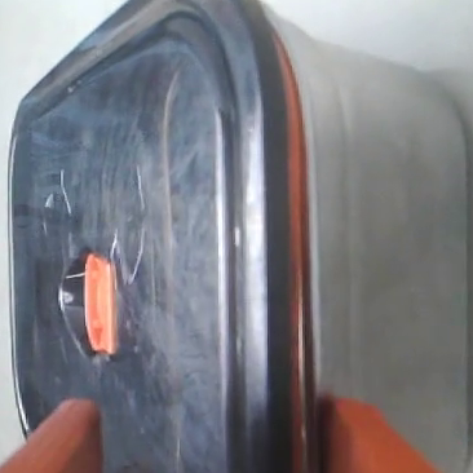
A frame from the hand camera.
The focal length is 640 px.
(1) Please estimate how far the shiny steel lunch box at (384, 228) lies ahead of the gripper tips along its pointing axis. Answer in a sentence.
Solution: Along the gripper's pointing direction, the shiny steel lunch box at (384, 228) lies ahead of the fingertips by 3.5 centimetres.
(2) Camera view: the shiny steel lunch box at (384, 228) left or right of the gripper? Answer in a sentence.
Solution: With respect to the fingers, the shiny steel lunch box at (384, 228) is located on the right.
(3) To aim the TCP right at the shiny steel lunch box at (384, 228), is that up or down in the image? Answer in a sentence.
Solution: In the camera picture, the vertical way to aim at the shiny steel lunch box at (384, 228) is up.
